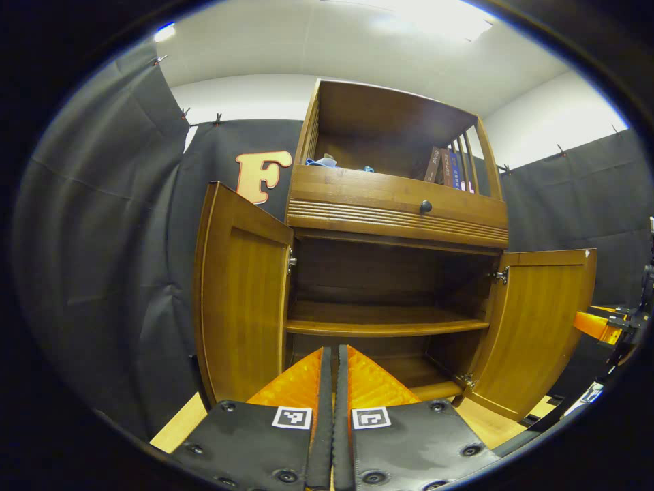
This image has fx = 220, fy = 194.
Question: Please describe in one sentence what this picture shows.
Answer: The picture shows a brown wooden cabinet with its two lower doors open, seen past the gripper's jaws in a room hung with dark curtains.

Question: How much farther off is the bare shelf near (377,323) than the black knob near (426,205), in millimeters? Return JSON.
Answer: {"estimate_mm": 68}

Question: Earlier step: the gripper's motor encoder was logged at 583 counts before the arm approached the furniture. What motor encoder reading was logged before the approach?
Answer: 583 counts

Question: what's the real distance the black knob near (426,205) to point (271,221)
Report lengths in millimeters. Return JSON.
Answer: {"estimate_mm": 324}

